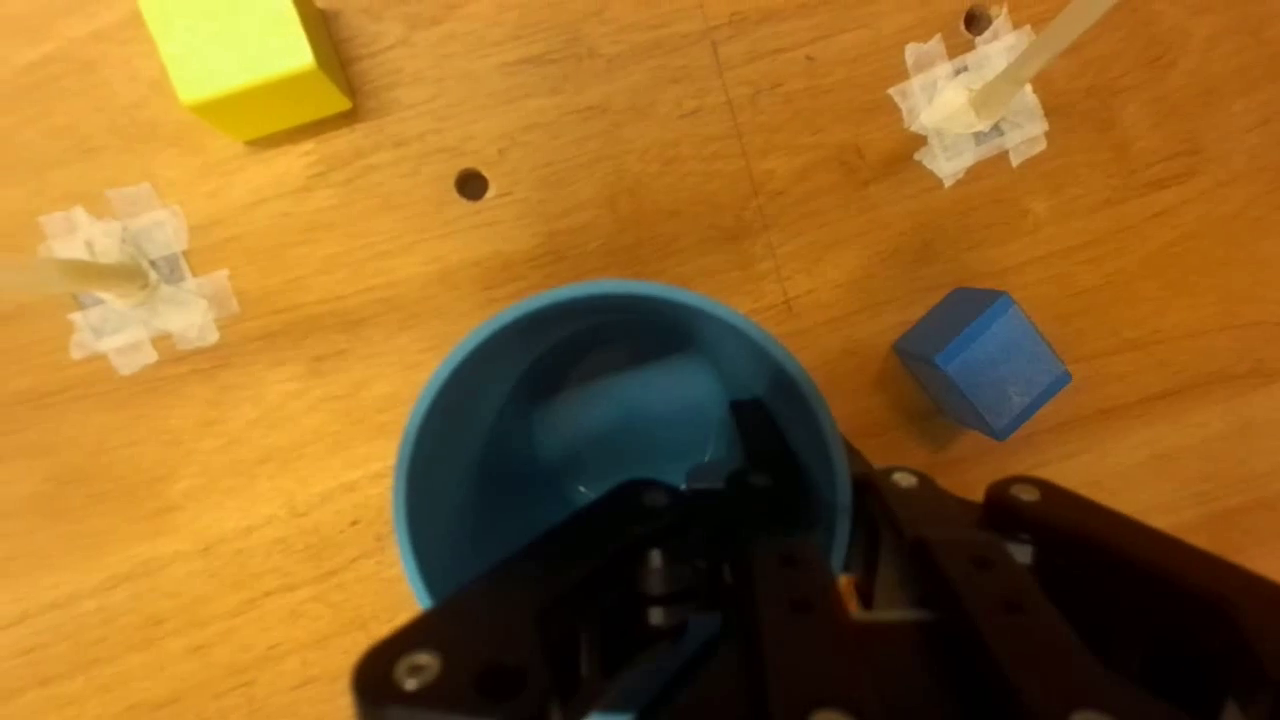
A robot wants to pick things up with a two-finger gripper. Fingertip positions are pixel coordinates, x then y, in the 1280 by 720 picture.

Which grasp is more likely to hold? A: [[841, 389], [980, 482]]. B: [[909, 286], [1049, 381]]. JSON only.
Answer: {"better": "B", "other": "slips"}

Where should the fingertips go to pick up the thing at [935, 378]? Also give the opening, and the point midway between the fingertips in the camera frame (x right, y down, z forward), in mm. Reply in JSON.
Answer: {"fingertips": [[901, 413], [1024, 302]], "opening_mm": 51, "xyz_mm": [100, -2, 230]}

